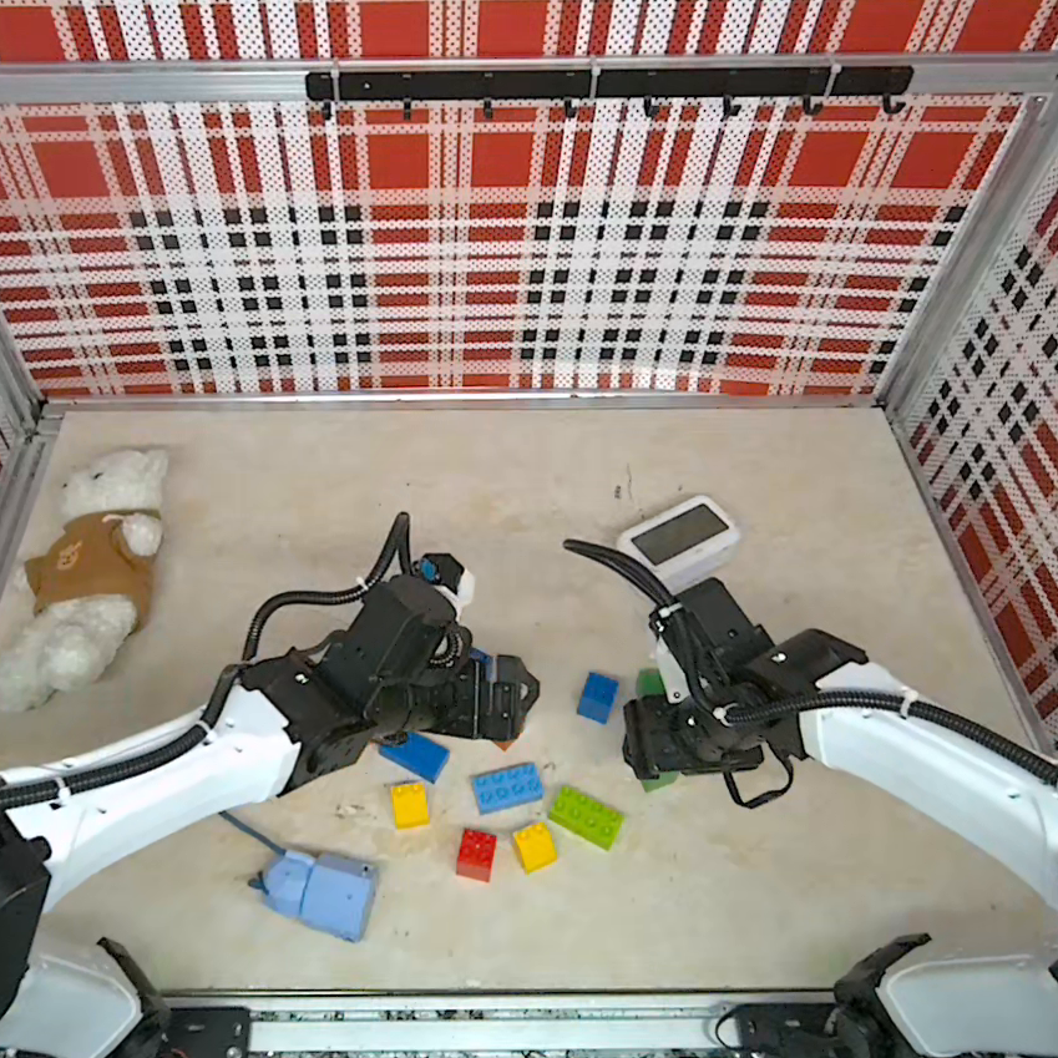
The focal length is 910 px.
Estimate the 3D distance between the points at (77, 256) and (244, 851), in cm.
71.4
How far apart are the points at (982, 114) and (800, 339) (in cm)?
33.7
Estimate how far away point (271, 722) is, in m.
0.58
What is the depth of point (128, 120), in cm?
96.2
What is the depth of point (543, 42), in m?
0.91
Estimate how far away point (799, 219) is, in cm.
107.7
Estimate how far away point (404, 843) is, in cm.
86.5
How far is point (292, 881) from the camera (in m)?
0.79
